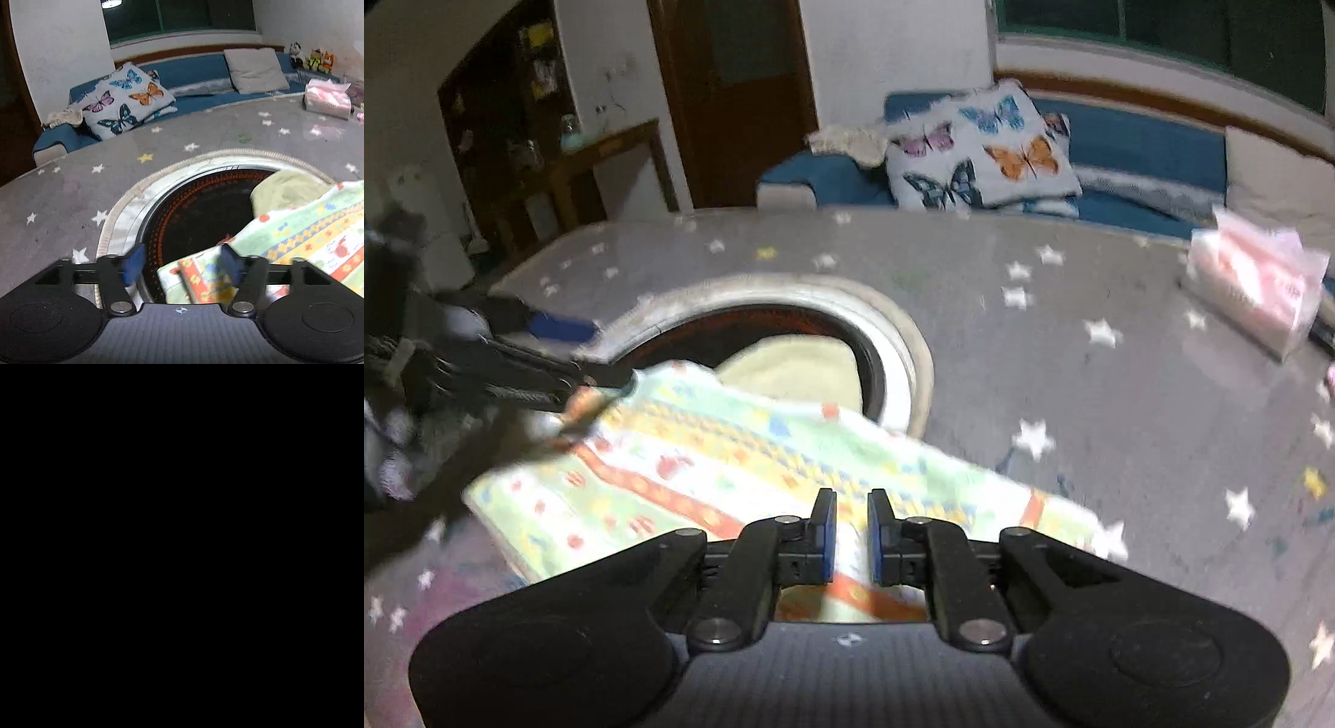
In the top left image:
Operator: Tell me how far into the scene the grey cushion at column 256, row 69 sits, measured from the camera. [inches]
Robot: 64.2
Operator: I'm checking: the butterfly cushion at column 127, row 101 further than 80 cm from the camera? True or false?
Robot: True
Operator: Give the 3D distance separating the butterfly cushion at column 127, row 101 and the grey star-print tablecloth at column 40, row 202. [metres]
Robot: 1.139
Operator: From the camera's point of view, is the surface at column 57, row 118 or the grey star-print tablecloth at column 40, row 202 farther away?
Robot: surface at column 57, row 118
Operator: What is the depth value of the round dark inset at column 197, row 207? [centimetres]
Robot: 23.2
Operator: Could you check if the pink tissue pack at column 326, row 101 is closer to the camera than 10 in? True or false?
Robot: False
